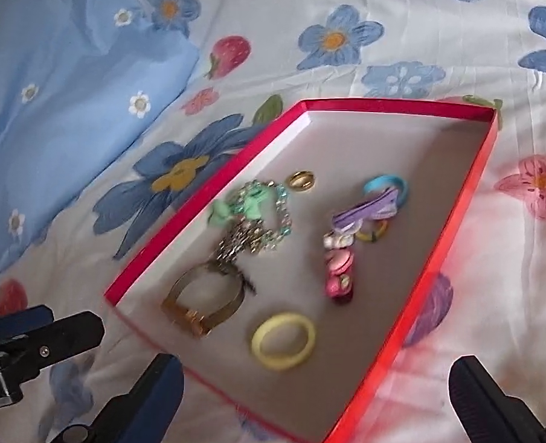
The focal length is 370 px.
As far as I can tell, the gold watch at pixel 200,300 is 26cm from the camera.
Measured in 3D, the distance from the red-rimmed tray at pixel 451,227 to the light blue pillow at pixel 28,102 is 85cm.
Along the camera's viewing axis, the red-rimmed tray at pixel 451,227 is 20cm out.
In the real scene, the gold watch at pixel 200,300 and the spot at 439,22 are separated by 49cm, point to point.
From the lens, the light blue pillow at pixel 28,102 is about 67cm away.
The distance separating the spot at 537,99 and the spot at 170,114 is roughly 59cm.
The depth of the spot at 190,427 is 18cm.
When the spot at 439,22 and the spot at 537,99 are compared by distance to the camera, the closer is the spot at 537,99.
